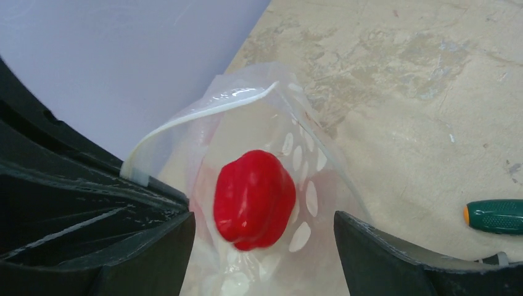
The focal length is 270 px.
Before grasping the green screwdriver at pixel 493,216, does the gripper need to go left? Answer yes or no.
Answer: no
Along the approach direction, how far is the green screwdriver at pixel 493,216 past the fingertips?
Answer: Estimated 0.029 m.
